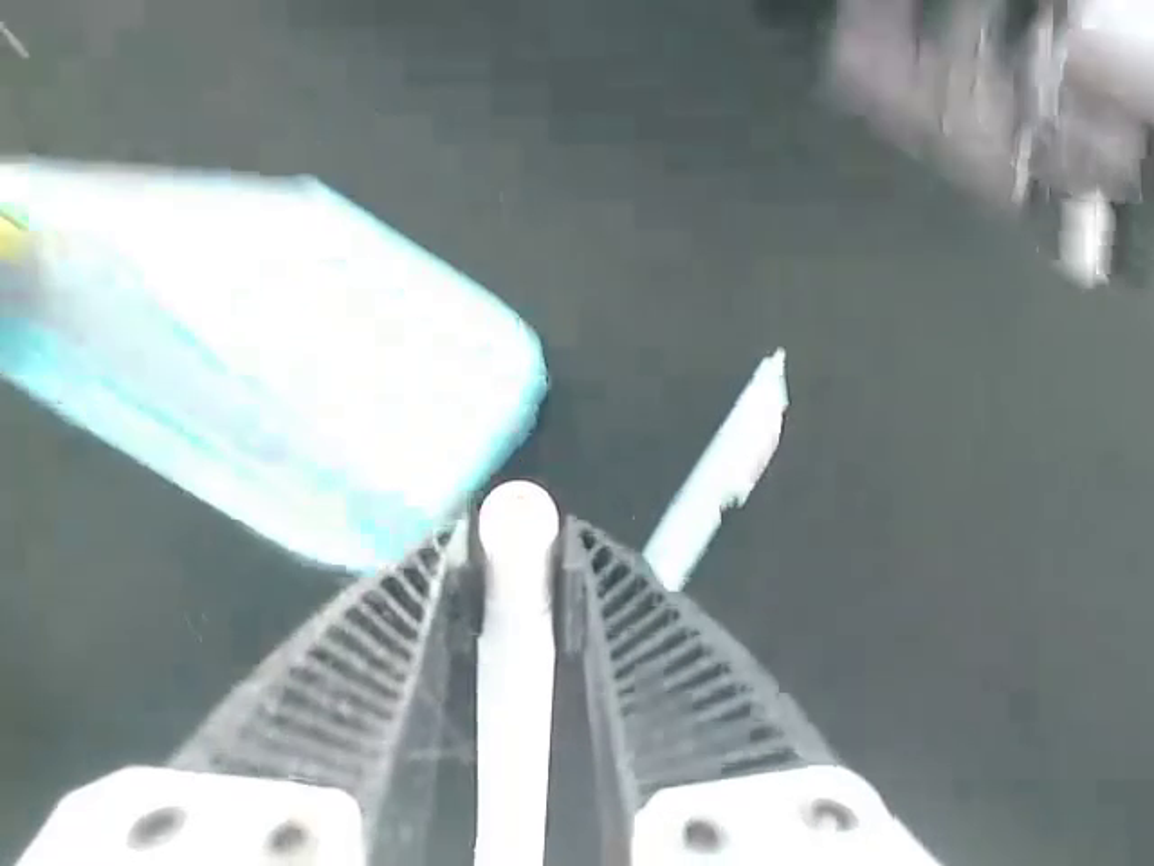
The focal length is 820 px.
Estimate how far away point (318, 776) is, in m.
0.081
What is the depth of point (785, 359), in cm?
38.6
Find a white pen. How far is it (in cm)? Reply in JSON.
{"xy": [514, 686], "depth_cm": 13.1}
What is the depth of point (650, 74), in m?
0.436
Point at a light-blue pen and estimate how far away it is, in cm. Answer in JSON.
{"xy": [722, 473], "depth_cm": 36.1}
